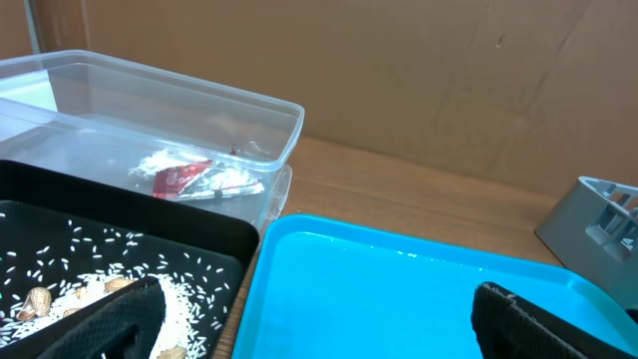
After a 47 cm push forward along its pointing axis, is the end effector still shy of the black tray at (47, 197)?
No.
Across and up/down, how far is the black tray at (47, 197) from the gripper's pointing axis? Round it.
26 cm left / 8 cm down.
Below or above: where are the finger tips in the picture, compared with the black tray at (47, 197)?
Below.
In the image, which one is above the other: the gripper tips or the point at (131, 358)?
The gripper tips.
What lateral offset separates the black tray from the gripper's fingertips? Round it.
26 cm left.
